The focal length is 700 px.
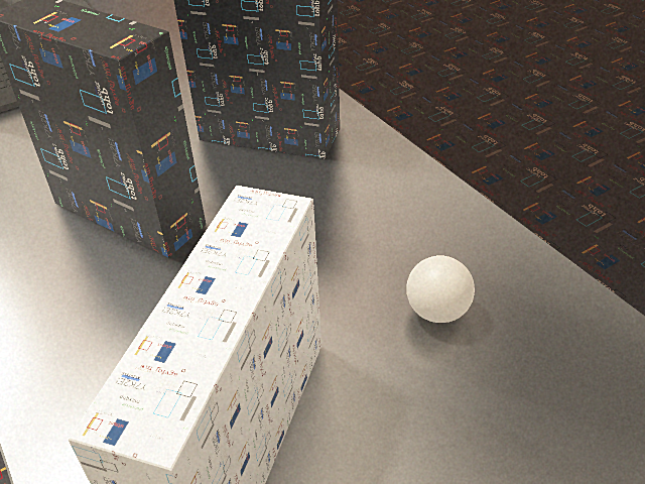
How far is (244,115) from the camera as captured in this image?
78.3 centimetres

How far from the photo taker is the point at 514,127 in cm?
223.4

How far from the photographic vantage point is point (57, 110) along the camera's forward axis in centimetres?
63.2

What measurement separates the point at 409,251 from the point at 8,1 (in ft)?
2.750

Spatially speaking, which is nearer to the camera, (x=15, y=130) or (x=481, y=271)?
(x=481, y=271)

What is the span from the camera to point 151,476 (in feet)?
1.137

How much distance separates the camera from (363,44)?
8.820 feet

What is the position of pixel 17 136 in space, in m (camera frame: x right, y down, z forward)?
(-0.370, -0.128, 0.849)

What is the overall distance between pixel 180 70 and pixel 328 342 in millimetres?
522

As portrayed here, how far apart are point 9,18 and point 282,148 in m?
0.311

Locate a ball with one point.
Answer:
(440, 288)

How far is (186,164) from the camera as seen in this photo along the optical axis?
653 millimetres

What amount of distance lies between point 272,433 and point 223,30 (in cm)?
42.2

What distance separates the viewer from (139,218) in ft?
2.180

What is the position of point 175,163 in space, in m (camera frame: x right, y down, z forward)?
(-0.134, -0.071, 0.639)

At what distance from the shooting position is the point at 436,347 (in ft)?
1.926

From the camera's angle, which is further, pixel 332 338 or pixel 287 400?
pixel 332 338

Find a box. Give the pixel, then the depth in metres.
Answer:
(104, 118), 0.597 metres

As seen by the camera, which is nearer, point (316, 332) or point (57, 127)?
point (316, 332)
